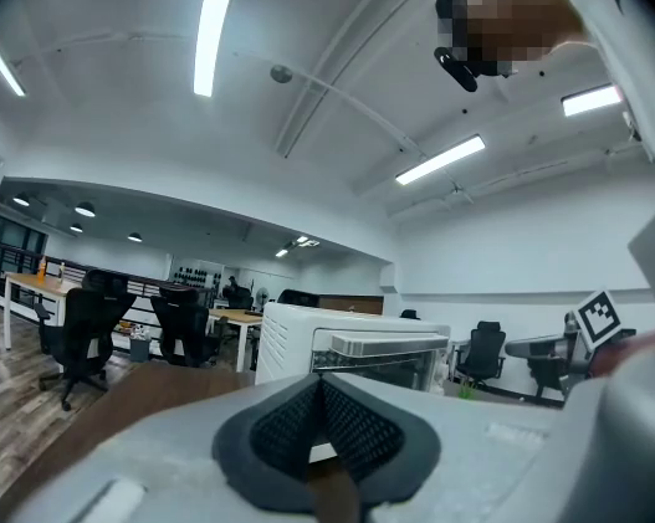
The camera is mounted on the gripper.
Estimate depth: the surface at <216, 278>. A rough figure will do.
3.8 meters, roughly.
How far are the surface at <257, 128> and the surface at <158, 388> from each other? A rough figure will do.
~3.3 meters
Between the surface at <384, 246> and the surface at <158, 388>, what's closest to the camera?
The surface at <158, 388>, I think.
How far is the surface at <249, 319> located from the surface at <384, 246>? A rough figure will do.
Estimated: 2.9 meters.
